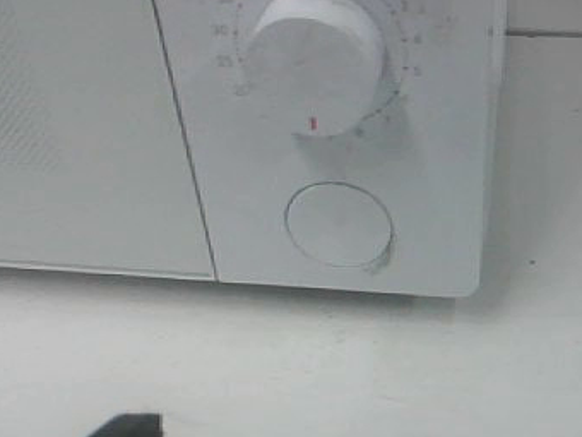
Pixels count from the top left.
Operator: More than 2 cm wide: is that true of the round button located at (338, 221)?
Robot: Yes.
